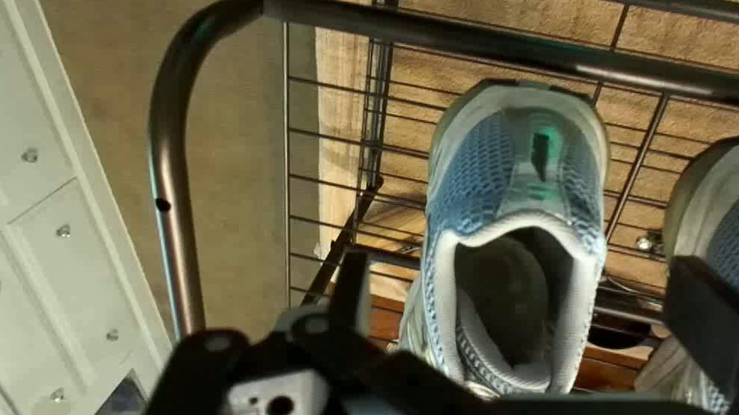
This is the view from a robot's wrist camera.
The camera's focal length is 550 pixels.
Depth-wise, of the point at <79, 350> and the shoe at <520, 196>, the nearer is the shoe at <520, 196>.
Comparing the point at <713, 31> with the point at <510, 166>, the nearer to the camera is the point at <510, 166>.
Seen from the camera, the point at <359, 62> lies at a depth of 60.3 centimetres.
Measured from the camera, the point at <375, 324> is 82.8 centimetres away.
